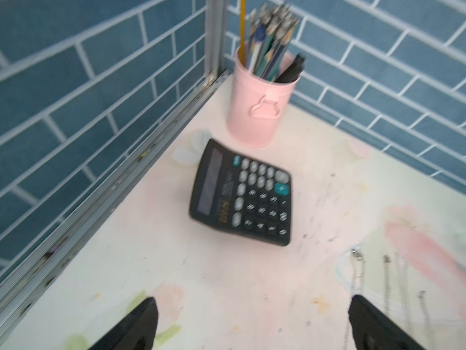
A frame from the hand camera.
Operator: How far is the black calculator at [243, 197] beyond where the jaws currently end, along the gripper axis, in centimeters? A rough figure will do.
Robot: 17 cm
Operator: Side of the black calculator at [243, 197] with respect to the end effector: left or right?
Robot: left
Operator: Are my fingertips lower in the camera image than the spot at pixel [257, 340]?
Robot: no
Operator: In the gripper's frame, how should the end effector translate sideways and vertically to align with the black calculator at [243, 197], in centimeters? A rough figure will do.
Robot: left by 1 cm and down by 5 cm
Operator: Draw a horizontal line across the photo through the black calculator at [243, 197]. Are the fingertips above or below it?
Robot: below
